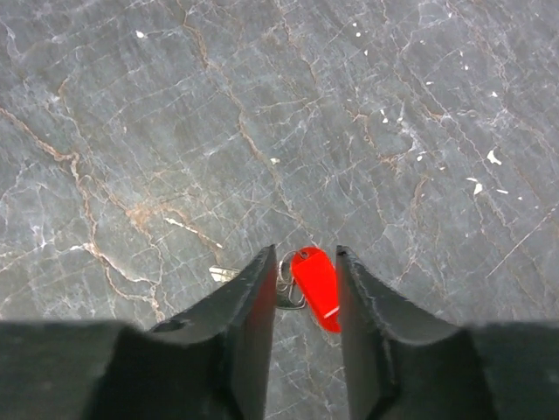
Would a 3 centimeters advance of the TCP along its approach vector fall short of the red-headed key?

No.

Work out how far left or right the red-headed key is from the claw. Tell me briefly.

Estimate: 0.3 centimeters to the right.

